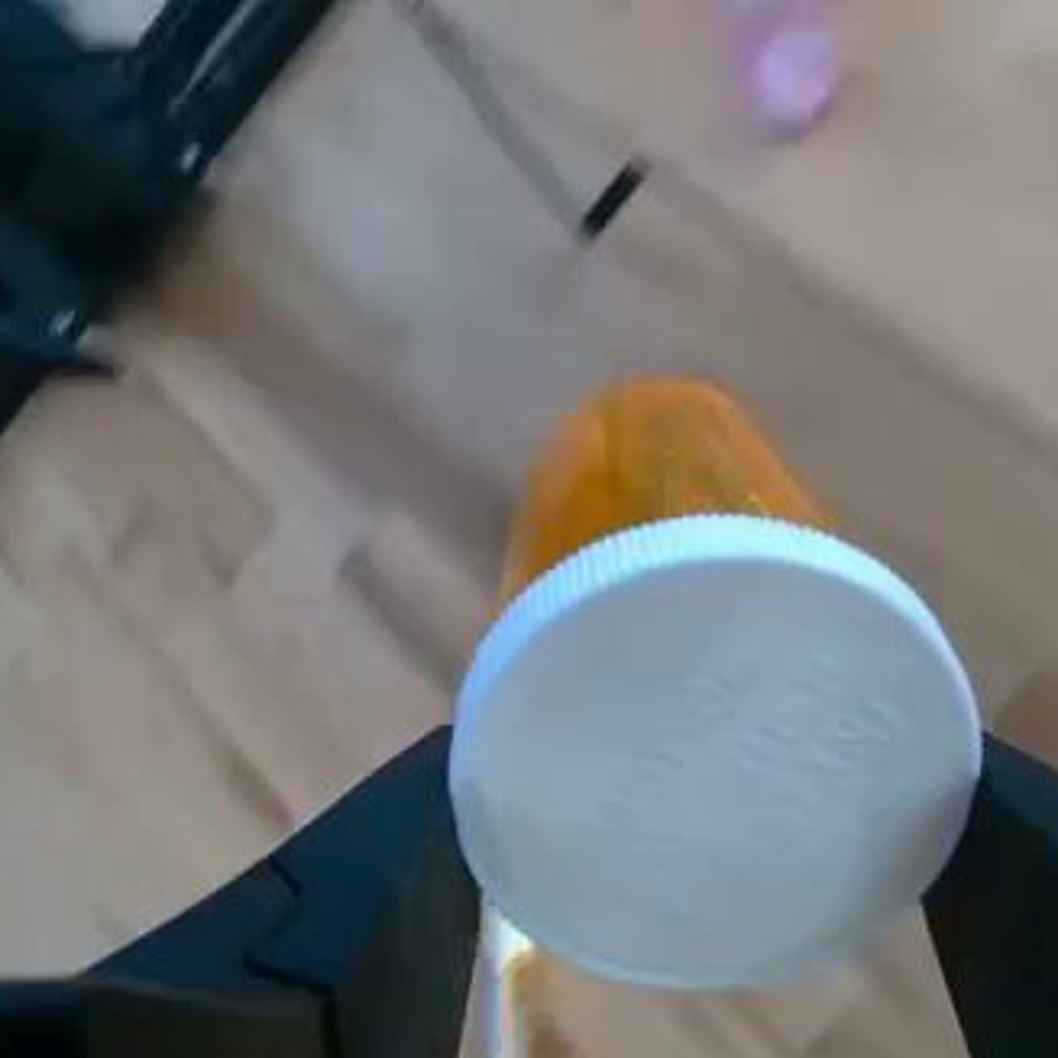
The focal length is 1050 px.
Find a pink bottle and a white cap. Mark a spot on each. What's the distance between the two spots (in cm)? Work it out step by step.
Pink bottle: at (807, 76), depth ~ 27.4 cm
White cap: at (719, 745), depth ~ 8.6 cm
Gap in the image plane ~ 15.4 cm
Depth gap = 27.4 - 8.6 = 18.8 cm
Straight-line distance = sqrt(gap in the image plane**2 + depth gap**2) = sqrt(15.4**2 + 18.8**2) = 24.3 cm
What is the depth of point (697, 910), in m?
0.092
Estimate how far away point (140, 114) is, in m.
0.529
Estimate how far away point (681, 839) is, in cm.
8.9
